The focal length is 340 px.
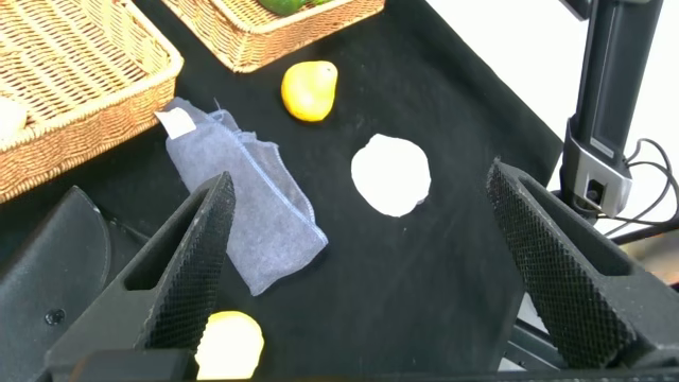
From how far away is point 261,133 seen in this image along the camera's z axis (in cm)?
40.2

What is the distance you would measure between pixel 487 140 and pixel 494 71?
0.783 ft

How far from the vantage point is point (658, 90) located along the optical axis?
61.2 cm

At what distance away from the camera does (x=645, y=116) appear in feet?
2.089

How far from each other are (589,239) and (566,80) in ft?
2.562

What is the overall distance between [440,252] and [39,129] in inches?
16.48

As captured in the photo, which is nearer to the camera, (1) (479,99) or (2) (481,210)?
(2) (481,210)

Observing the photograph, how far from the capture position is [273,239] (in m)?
0.322

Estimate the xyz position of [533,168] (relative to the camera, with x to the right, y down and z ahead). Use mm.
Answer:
(372, -40, 632)

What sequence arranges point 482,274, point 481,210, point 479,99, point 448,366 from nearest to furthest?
point 448,366 → point 482,274 → point 481,210 → point 479,99

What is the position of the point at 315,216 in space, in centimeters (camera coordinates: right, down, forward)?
(-1.9, 3.0, 38.2)

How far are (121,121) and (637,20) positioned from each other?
1.731ft

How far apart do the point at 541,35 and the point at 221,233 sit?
2.612 feet

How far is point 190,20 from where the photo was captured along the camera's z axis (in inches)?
16.57

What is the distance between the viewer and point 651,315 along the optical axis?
0.218ft

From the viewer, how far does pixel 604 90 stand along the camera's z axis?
15.91 inches

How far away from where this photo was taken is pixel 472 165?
0.554 m

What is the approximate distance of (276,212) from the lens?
336mm

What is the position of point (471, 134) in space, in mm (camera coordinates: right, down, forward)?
(241, -96, 593)

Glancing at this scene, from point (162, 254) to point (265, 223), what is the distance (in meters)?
0.244

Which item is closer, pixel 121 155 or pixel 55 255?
pixel 55 255

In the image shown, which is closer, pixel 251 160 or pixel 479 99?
pixel 251 160

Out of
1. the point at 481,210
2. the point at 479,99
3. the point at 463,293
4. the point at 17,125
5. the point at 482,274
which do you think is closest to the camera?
the point at 17,125
